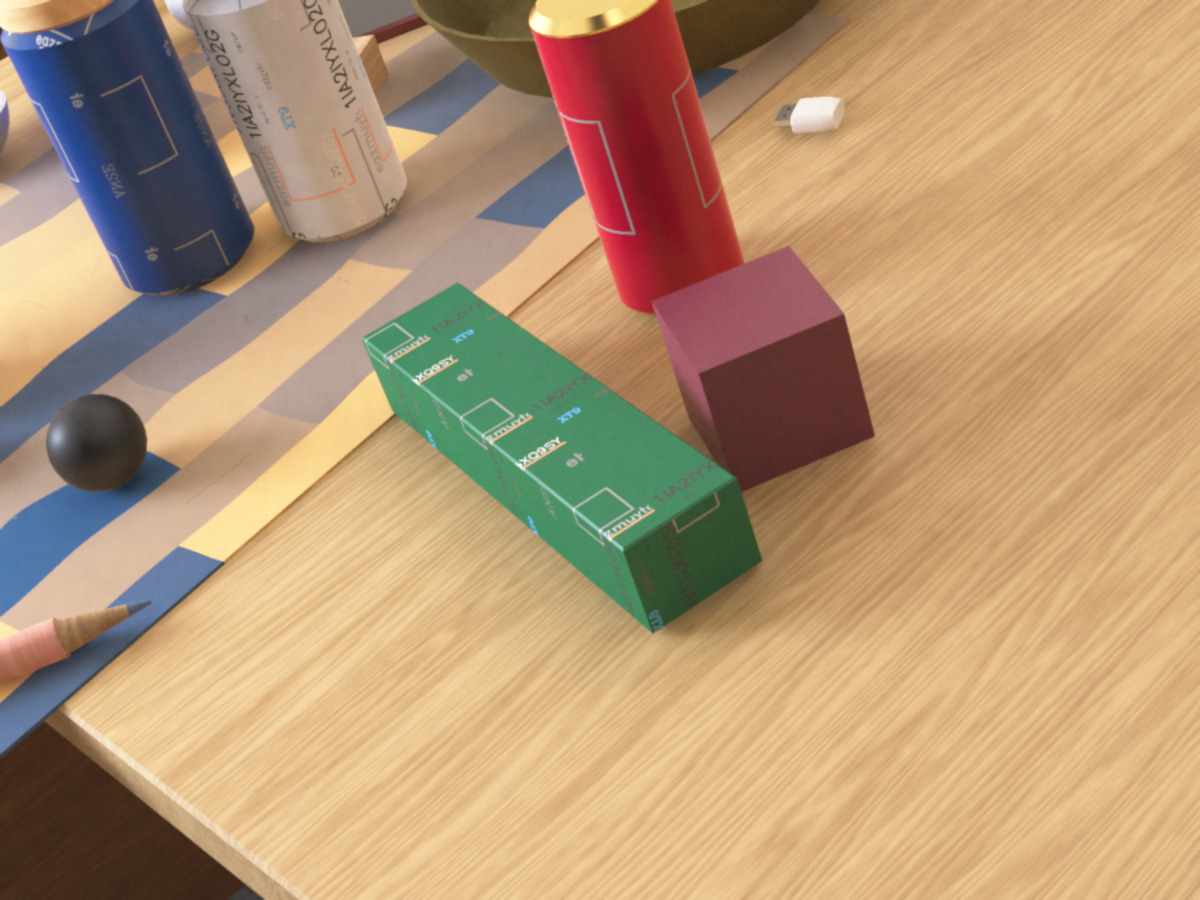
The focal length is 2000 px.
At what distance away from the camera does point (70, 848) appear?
5.497ft

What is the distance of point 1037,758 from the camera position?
56.9 centimetres

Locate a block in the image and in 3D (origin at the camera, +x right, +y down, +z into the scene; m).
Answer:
[765,367], at (0.056, -0.028, 0.677)

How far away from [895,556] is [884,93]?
12.44 inches

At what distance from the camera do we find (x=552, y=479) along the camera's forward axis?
67.1 cm

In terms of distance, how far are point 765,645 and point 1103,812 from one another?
129 millimetres

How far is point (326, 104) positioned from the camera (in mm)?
889

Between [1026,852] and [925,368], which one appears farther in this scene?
[925,368]

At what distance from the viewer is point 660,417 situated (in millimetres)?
751

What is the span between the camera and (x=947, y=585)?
63.5 cm

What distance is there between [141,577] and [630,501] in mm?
217

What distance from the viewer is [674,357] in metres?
0.715

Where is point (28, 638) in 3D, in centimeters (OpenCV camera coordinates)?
(-20.7, 6.8, 72.4)

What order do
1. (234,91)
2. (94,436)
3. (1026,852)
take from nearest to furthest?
(1026,852)
(94,436)
(234,91)

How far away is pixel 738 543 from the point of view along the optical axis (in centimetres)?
65.7

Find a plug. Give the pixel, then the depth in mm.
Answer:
(811, 115), 882 mm

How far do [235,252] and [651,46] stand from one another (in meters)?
0.279

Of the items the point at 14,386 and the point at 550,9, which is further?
the point at 14,386

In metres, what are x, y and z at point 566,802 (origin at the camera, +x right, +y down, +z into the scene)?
(-0.010, 0.107, 0.607)
